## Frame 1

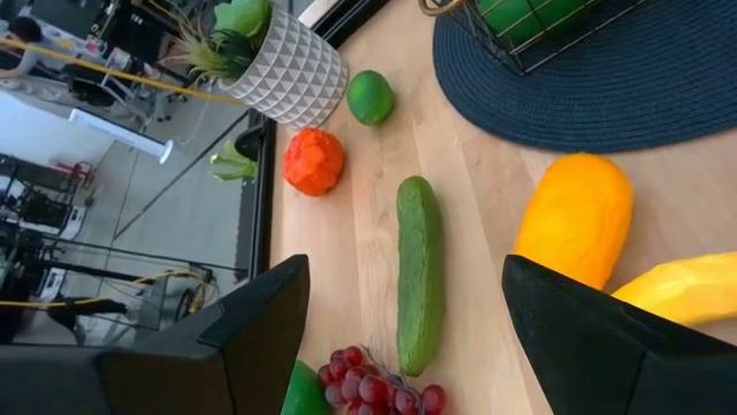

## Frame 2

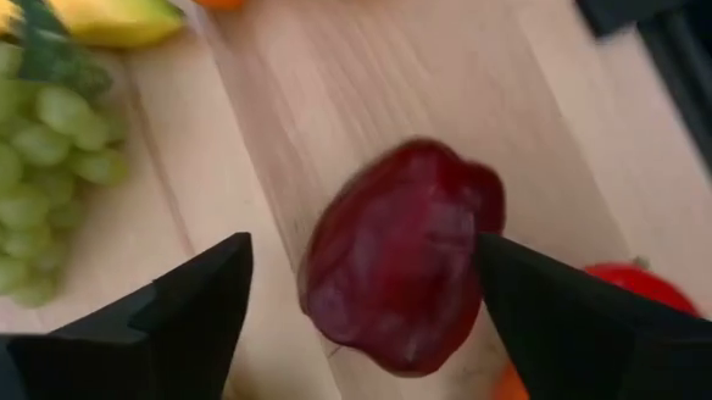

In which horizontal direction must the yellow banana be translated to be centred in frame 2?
right
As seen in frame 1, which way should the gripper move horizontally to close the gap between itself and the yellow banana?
right
